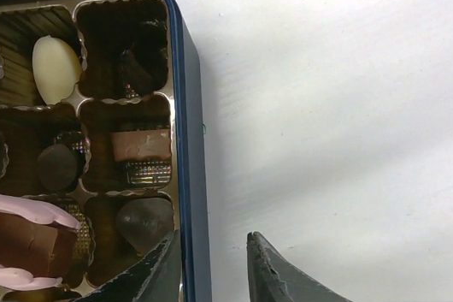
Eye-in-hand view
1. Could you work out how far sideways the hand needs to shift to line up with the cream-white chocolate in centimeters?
left: 8.1
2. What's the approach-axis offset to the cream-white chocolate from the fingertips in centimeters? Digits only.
9.2
